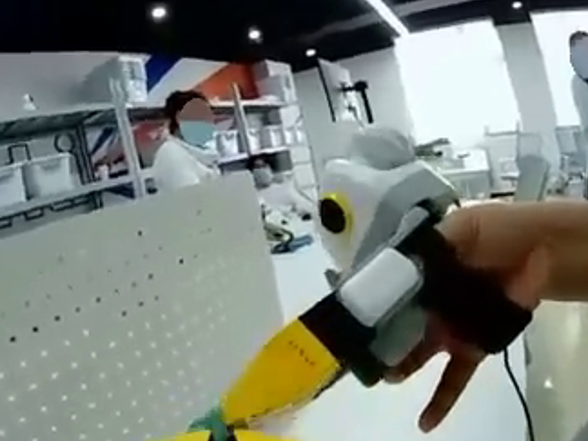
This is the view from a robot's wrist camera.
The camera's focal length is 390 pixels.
How much farther the point at (389, 429) is than the point at (33, 382) from the camera: 197 mm.
Looking at the white pegboard mounting plate at (15, 371) and the point at (394, 115), the one further back is the point at (394, 115).
The point at (336, 253) lies at roughly 235 mm from the camera.
